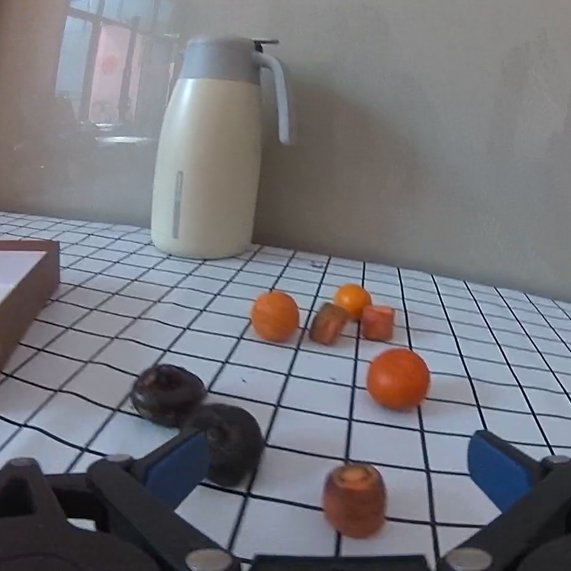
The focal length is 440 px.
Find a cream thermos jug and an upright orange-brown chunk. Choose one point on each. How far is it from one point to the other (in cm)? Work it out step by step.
Cream thermos jug: pixel (207, 146), depth ≈ 46.0 cm
Upright orange-brown chunk: pixel (354, 499), depth ≈ 18.8 cm
Gap in the image plane ≈ 32.9 cm
Depth gap = 46.0 - 18.8 = 27.2 cm
Distance = sqrt(gap in the image plane^2 + depth gap^2) = sqrt(32.9^2 + 27.2^2) = 42.7 cm
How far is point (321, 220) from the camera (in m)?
0.617
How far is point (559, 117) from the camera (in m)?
0.529
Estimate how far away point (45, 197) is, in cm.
62.4
